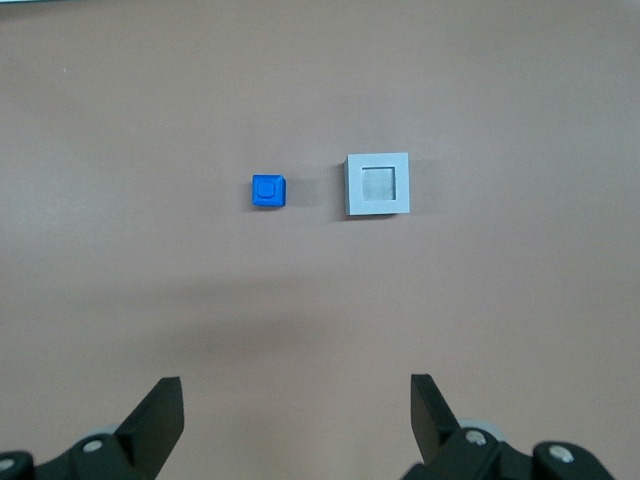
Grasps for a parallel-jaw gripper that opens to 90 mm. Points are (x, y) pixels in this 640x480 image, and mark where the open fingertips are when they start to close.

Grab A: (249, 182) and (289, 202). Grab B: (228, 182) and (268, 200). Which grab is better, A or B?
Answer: A

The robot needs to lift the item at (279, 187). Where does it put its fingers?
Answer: [[248, 190], [290, 192]]

